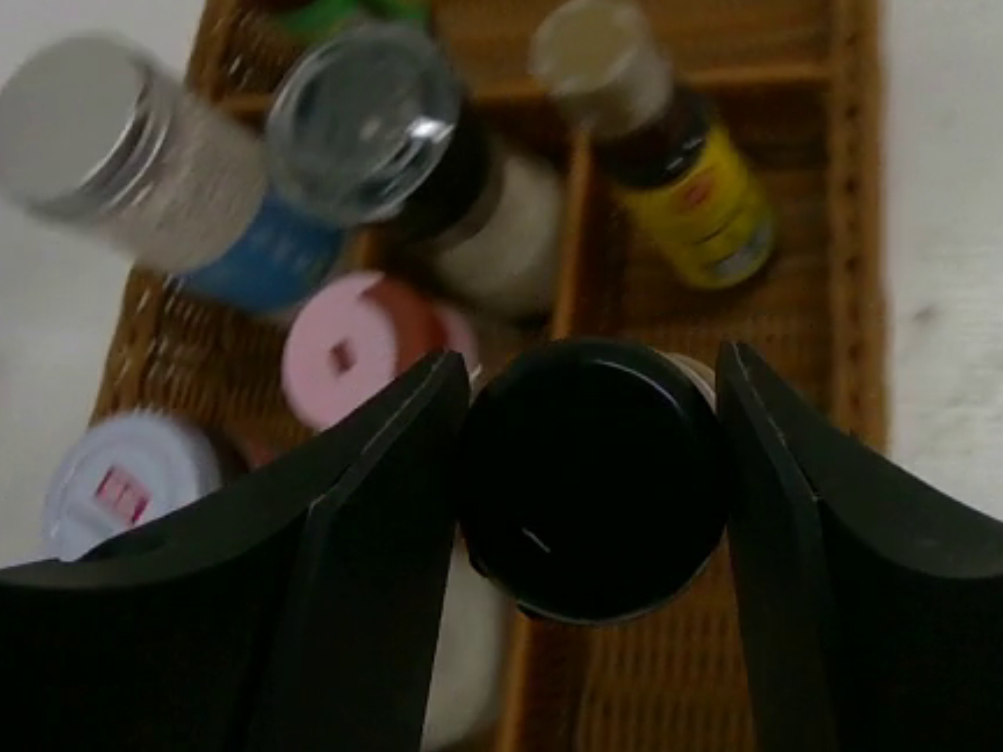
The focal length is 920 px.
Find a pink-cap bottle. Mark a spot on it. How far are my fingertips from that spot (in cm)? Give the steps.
Where the fingertips would meet: at (590, 367), depth ≈ 14.9 cm
Pink-cap bottle: at (367, 328), depth ≈ 26.2 cm
Forward = object depth − fingertip depth = 26.2 − 14.9 = 11.3 cm
Right of the fingertips ≈ -6.8 cm
Down from the fingertips ≈ 0.3 cm
Distance = √(forward² + right² + down²) = √(11.3² + (-6.8)² + 0.3²) = 13.2 cm
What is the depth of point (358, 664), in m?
0.087
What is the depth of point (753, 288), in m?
0.344
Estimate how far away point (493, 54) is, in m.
0.417
